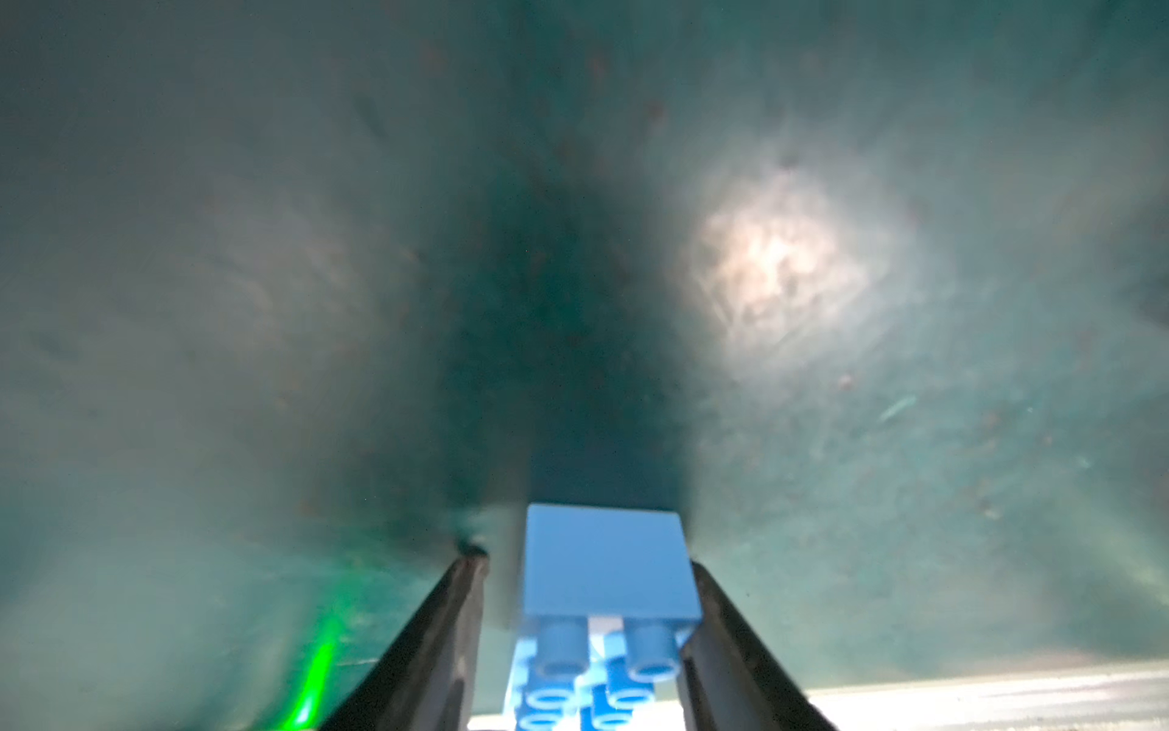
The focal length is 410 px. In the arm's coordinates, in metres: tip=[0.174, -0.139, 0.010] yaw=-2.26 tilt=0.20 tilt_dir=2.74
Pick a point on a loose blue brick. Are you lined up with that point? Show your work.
Loose blue brick: at (606, 561)
Spot straight below the gripper: (579, 569)
Error right in the picture ≈ 0.004 m
Error up in the picture ≈ 0.024 m
Picture right, in the arm's axes = (cos(yaw), sin(yaw)) = (cos(-2.26), sin(-2.26)) = (-0.636, -0.772)
Picture up, in the arm's axes = (-sin(yaw), cos(yaw)) = (0.772, -0.636)
Move = error right * picture right + error up * picture up = 0.004 * (-0.636, -0.772) + 0.024 * (0.772, -0.636) = (0.016, -0.018) m
New position = tip + move = (0.174, -0.139) + (0.016, -0.018) = (0.190, -0.157) m
Distance to move = sqrt(0.016^2 + (-0.018)^2) = 0.024 m
Lined up (within 0.02 m)? 0.024 >= 0.02, so no
